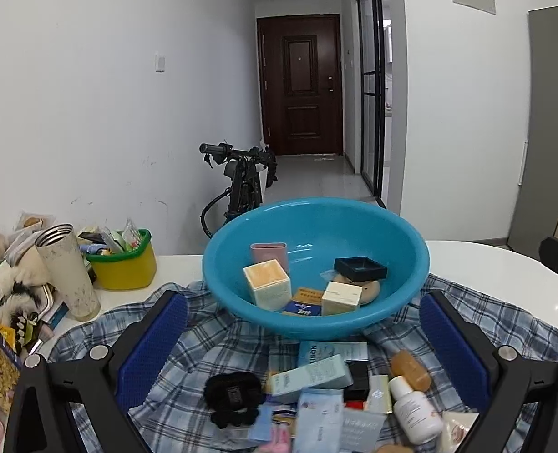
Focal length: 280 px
[request] Give an estimate of the distance between the surface at <327, 70> and the blue plastic basin at <400, 241>.
[reply] 383.3 centimetres
[request] Give an estimate of the distance between the yellow-green tub at <124, 263> and the surface at <254, 98>.
[reply] 337.6 centimetres
[request] Give an estimate of the distance between the steel tumbler at <69, 273> and the amber soap bar at <411, 369>.
[reply] 52.1 centimetres
[request] Give an estimate of the distance between the black tray at <359, 268> and the white bottle at <416, 410>.
[reply] 26.1 centimetres
[request] Give an estimate of the distance between the surface at <147, 278> and the scooter at <240, 177>.
[reply] 70.8 centimetres
[request] Give an estimate of the distance between the surface at <203, 131> and the black scrunchie at <233, 397>.
[reply] 177.6 centimetres
[request] Judging from the image, how far is the surface at <297, 12> from the surface at <379, 71>?
[reply] 207.3 centimetres
[request] What distance is the scooter at <240, 177> from the camera at?
[reply] 113.7 centimetres
